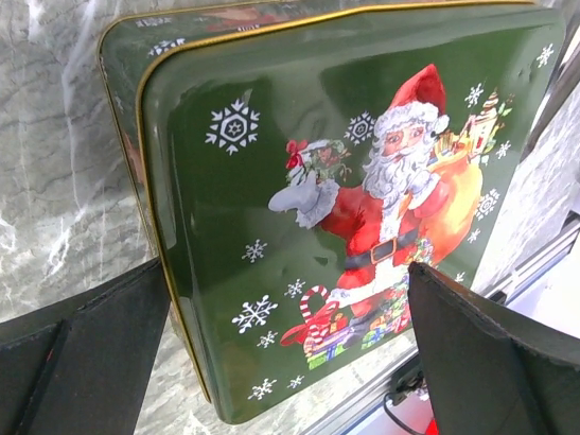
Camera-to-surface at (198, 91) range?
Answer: approximately 0.095 metres
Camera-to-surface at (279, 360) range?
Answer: approximately 0.172 metres
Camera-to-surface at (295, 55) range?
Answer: approximately 0.104 metres
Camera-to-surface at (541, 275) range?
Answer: approximately 0.612 metres
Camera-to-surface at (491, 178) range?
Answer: approximately 0.189 metres
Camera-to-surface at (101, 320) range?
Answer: approximately 0.100 metres
